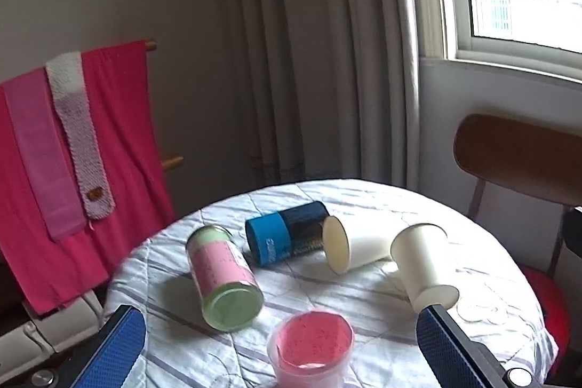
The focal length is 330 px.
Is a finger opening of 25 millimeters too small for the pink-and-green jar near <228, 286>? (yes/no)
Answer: yes
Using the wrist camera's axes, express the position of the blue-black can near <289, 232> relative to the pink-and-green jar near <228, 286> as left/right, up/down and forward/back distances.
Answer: 63 millimeters right, 47 millimeters up, 100 millimeters forward
